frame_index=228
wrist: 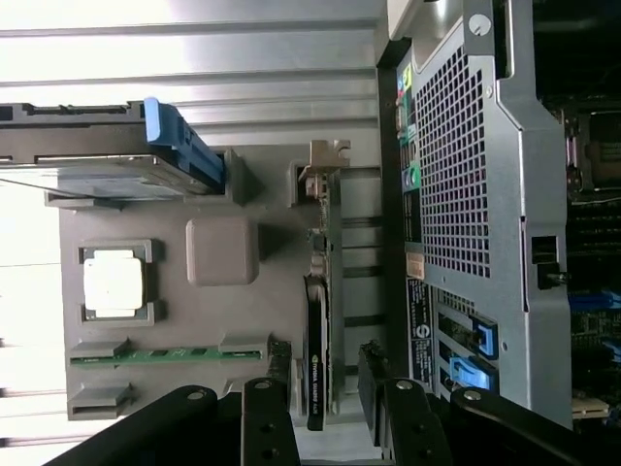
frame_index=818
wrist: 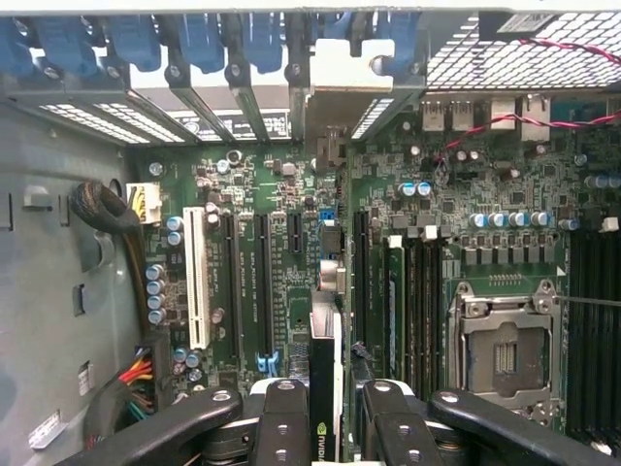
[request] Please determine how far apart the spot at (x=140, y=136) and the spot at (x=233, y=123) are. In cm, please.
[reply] ~5.5 cm
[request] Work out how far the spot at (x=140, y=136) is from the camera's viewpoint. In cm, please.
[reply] ~20.4 cm
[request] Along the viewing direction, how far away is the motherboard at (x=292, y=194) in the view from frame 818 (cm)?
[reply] ~24.0 cm
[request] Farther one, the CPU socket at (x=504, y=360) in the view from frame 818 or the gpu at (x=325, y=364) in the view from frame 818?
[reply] the CPU socket
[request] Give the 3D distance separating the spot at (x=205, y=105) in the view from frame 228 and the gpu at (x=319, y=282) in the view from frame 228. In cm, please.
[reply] ~17.4 cm
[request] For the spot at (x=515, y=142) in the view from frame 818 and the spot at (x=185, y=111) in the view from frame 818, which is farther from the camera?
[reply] the spot at (x=515, y=142) in the view from frame 818
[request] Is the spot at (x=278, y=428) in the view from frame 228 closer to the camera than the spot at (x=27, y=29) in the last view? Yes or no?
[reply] yes
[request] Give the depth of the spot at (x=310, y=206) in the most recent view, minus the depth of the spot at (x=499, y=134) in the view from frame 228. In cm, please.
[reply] 8.8 cm
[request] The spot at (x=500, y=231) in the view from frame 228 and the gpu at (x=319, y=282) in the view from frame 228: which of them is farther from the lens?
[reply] the gpu at (x=319, y=282) in the view from frame 228
